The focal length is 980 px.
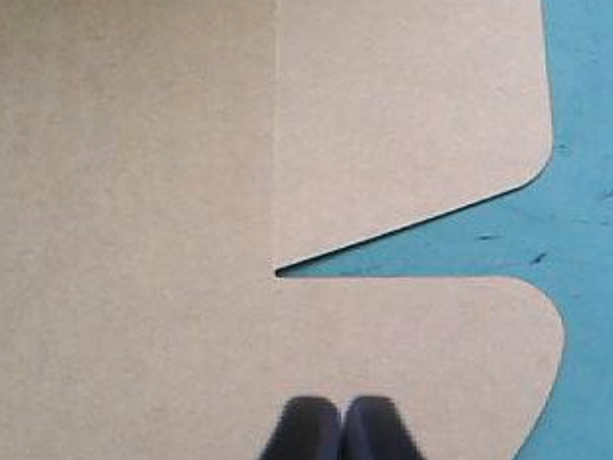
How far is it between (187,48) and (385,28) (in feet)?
0.24

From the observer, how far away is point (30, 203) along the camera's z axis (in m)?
0.35

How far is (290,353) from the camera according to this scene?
324 mm

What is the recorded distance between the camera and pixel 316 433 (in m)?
0.11

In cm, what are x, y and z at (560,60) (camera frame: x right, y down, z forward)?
(9.1, -6.1, 35.0)

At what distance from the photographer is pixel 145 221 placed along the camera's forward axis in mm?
347

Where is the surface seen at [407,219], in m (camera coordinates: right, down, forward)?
(0.035, -0.004, 0.336)

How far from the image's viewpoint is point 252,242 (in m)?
0.34

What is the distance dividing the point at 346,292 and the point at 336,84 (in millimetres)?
79

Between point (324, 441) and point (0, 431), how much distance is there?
0.810ft

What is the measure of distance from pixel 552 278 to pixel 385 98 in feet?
0.29

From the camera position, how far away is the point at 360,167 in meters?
0.34

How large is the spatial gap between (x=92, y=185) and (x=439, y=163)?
0.407ft

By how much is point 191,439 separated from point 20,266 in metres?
0.09

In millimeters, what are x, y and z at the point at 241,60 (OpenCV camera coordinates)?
(-24, -63, 363)

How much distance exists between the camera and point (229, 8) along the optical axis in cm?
37.1

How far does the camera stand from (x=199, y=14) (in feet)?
1.22

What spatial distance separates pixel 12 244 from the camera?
34.8 centimetres
